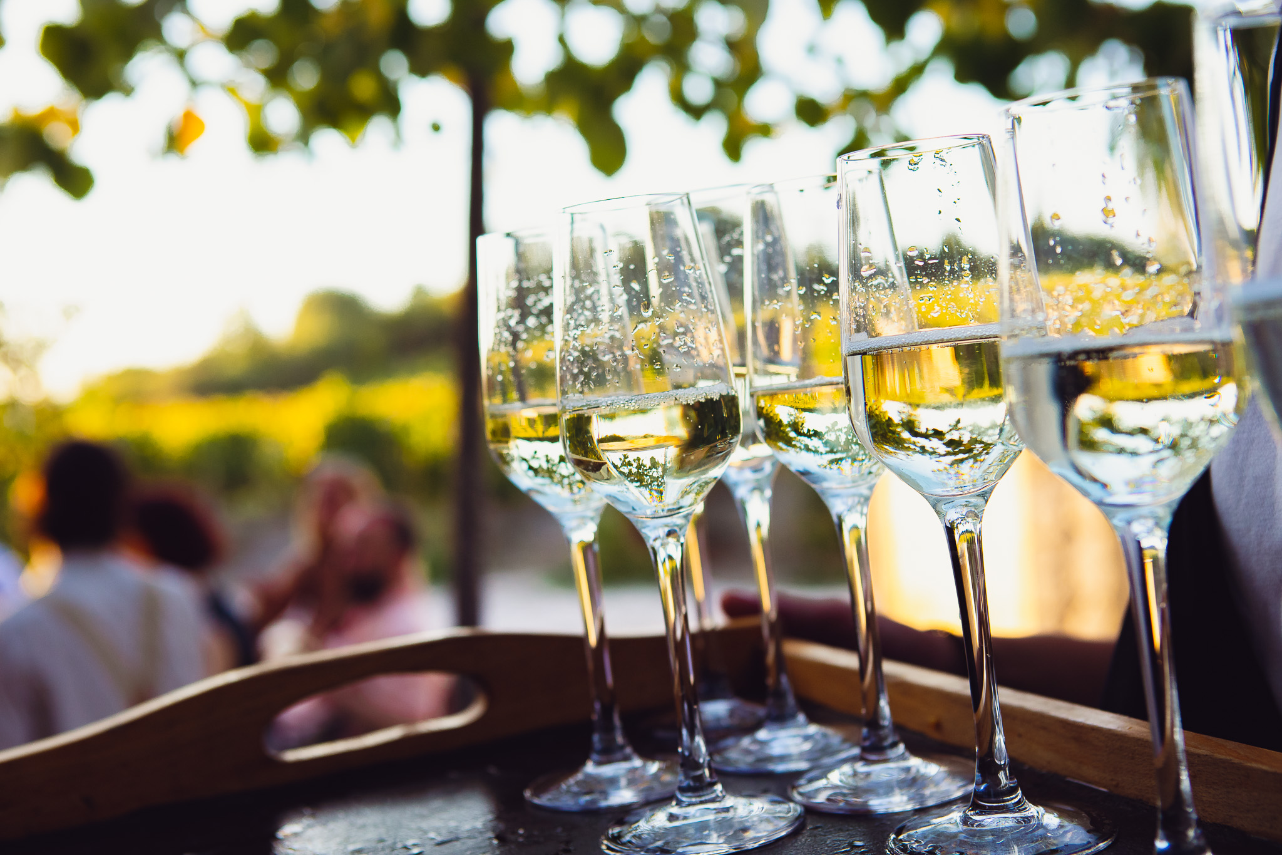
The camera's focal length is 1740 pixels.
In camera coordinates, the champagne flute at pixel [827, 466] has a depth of 23.5 in.
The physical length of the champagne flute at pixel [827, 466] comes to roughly 8.7 in.
